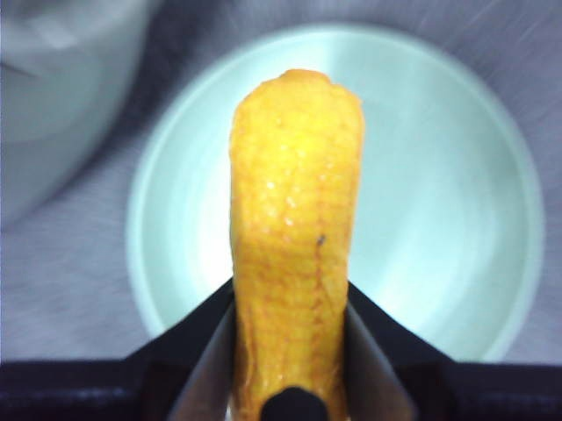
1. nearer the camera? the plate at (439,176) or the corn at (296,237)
The corn.
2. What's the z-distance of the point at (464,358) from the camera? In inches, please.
About 8.2 inches.
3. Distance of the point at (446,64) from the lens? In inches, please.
About 7.6 inches.
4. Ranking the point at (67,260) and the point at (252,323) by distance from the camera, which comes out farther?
The point at (67,260).
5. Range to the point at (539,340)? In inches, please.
About 9.2 inches.
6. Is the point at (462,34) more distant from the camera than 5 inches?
Yes.
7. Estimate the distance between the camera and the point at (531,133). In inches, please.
About 8.9 inches.
